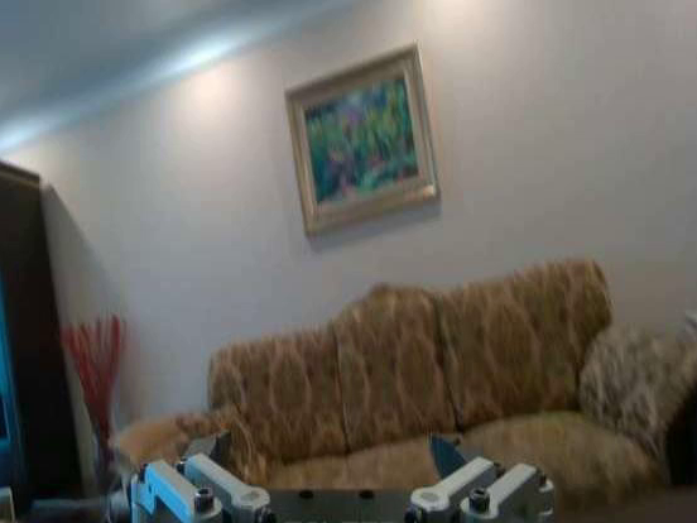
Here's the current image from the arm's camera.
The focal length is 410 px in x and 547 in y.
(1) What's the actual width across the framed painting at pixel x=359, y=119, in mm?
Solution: Width-wise, the framed painting at pixel x=359, y=119 comes in at 774 mm.
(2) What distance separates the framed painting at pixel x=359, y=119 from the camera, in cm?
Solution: The estimated depth of the framed painting at pixel x=359, y=119 from the camera is 237.4 cm.
